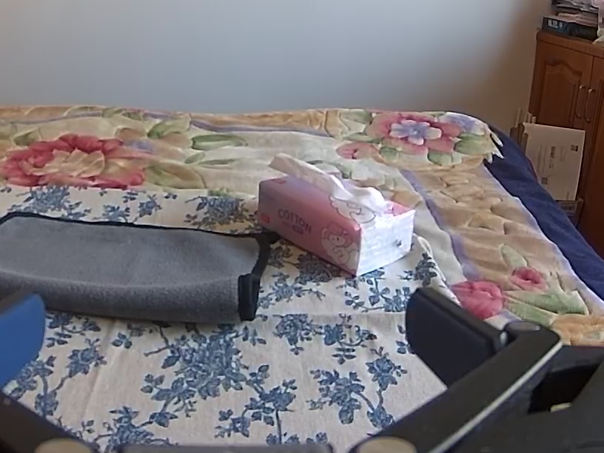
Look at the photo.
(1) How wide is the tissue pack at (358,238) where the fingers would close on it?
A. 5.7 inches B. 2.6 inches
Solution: B
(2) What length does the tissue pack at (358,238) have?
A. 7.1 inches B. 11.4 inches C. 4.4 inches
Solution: A
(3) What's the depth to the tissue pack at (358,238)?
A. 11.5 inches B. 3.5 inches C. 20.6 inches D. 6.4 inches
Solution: C
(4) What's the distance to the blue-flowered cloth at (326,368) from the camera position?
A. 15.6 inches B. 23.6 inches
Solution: A
